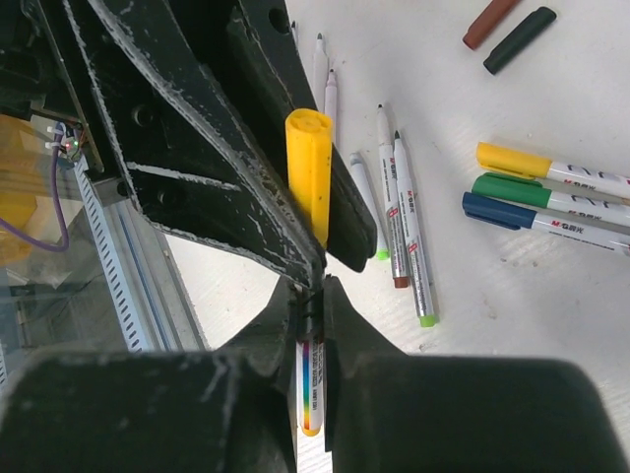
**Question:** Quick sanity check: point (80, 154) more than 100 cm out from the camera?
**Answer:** No.

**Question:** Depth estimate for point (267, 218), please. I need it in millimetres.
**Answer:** 107

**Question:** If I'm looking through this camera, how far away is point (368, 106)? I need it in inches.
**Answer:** 11.2

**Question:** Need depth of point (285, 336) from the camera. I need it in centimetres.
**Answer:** 8.7

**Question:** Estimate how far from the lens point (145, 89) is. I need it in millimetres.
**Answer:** 123

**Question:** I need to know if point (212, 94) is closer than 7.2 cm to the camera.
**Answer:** No.

